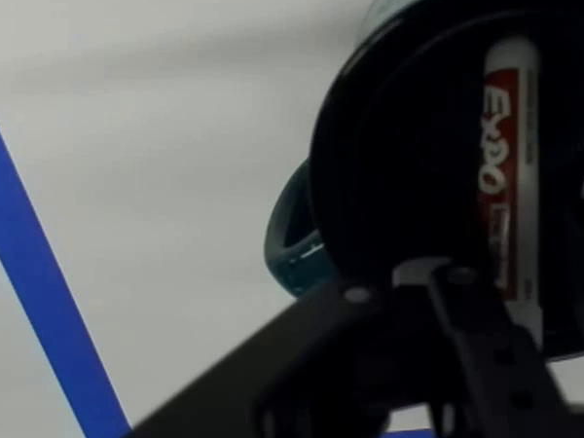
checking depth order, pixel (78, 76) or pixel (272, 355) nearer the camera? Answer: pixel (272, 355)
Say the depth of pixel (257, 269). Give it in centimetres. Answer: 29.9
Pixel (476, 405) or pixel (2, 295): which one is farther away from the camera? Answer: pixel (2, 295)
Which of pixel (277, 16) and pixel (139, 174) is the camera farther from? Answer: pixel (139, 174)
Let me check the distance from pixel (78, 76) to pixel (476, 405). Give it in centimetres. Answer: 21.5
